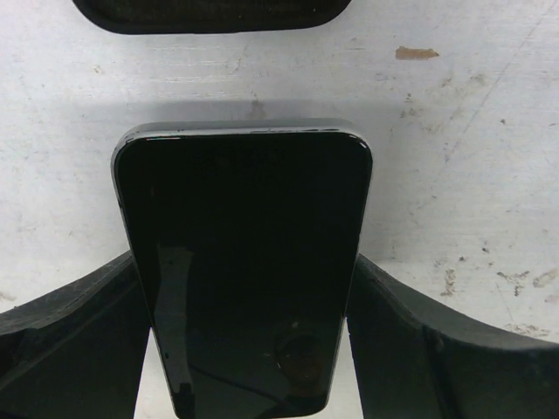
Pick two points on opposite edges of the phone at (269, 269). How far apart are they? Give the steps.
Real size ≈ 6.9 cm
Endpoints: (139, 273), (353, 267)
Size in pixels = √((353 − 139)² + (273 − 267)²) = 214 px
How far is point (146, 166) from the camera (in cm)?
10.1
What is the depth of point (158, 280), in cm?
12.3
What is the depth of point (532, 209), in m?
0.138
